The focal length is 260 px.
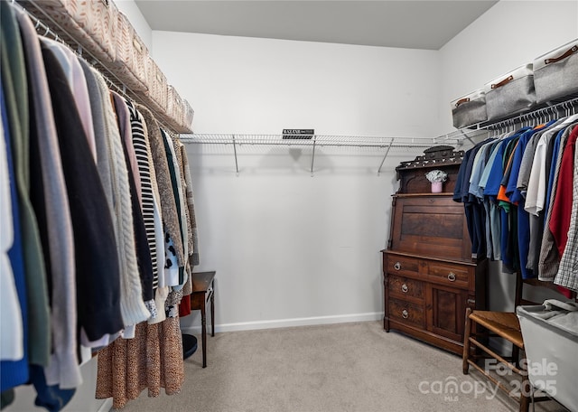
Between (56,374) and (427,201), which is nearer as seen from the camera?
(56,374)

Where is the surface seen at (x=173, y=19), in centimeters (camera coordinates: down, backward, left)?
(-145, -204, 90)

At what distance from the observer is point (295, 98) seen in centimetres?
234

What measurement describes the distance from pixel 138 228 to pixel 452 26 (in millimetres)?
2786

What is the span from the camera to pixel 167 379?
1118mm

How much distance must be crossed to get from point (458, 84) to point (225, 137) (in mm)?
2101

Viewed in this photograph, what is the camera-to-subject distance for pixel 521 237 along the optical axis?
4.30 feet

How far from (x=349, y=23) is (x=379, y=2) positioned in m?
0.27

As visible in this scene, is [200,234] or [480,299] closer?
[480,299]

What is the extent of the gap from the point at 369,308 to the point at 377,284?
240 millimetres

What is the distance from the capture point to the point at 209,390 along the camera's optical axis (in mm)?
1569

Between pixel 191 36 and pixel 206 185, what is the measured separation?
49.5 inches

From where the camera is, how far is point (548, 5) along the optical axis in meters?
1.60

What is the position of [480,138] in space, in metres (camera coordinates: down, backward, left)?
(-0.55, -2.13, -1.57)

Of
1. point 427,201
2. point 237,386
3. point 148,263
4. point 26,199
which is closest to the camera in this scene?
point 26,199

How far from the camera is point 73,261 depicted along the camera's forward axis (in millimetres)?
479

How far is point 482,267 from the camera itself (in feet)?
6.09

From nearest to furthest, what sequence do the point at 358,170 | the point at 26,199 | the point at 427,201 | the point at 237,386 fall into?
the point at 26,199 < the point at 237,386 < the point at 427,201 < the point at 358,170

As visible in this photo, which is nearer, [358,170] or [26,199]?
[26,199]

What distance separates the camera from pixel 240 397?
151cm

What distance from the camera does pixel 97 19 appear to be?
89 cm

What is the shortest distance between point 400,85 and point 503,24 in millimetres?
789

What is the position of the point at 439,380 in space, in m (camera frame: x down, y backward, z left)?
(1.08, -1.62, -0.93)
